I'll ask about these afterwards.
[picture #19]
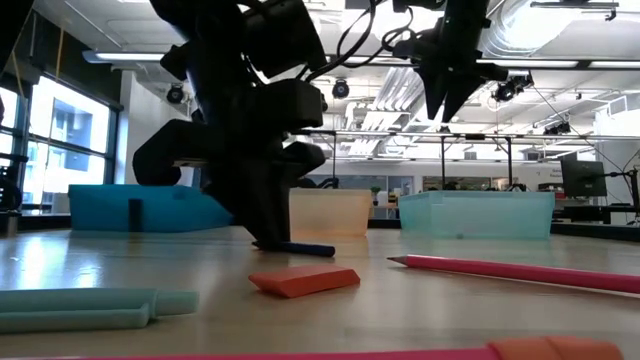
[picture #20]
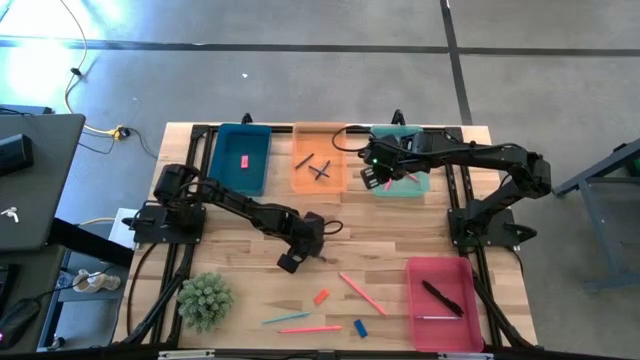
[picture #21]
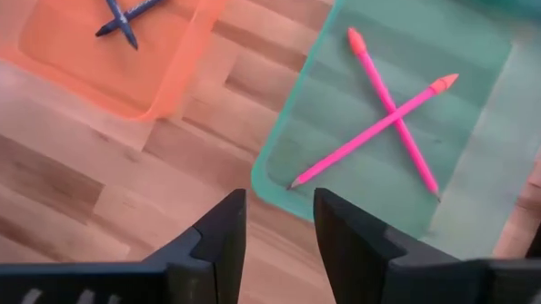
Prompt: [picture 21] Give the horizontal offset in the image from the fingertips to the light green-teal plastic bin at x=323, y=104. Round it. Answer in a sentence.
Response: The left/right displacement of the light green-teal plastic bin at x=323, y=104 relative to the tool tip is 5 centimetres right.

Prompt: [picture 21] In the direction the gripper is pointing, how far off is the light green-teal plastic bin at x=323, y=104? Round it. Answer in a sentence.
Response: The remaining forward travel before the fingers are even with the light green-teal plastic bin at x=323, y=104 is 19 centimetres.

